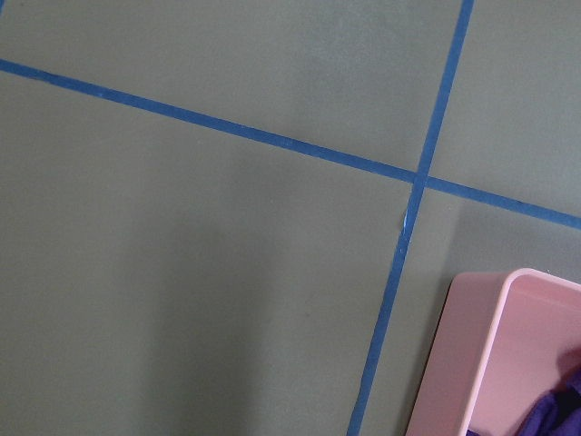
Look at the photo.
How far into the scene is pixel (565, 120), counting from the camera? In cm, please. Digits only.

36.5

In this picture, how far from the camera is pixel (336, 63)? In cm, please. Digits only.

36.7

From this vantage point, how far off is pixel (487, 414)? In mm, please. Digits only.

351

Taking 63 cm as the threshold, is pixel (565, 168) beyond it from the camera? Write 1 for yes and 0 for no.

0

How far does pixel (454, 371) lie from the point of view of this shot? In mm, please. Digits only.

293

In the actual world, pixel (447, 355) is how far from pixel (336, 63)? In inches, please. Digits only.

10.1

